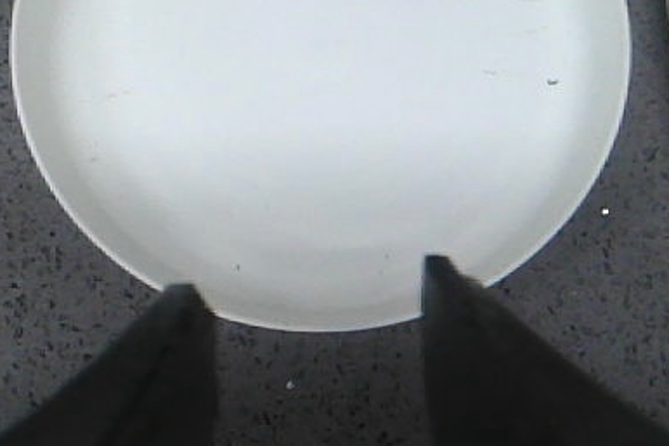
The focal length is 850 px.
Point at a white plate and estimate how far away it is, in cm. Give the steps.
Location: (318, 42)
Opposite edges: (9, 50), (630, 50)
Size in pixels = 630 - 9 = 621 px
Physical size ~ 18.5 cm
Distance from the camera = focal length * physical size / size in pixels = 850 * 18.5 / 621 = 25.3 cm
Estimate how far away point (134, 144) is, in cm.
26.6
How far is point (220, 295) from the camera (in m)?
0.24
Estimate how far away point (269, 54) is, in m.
0.28
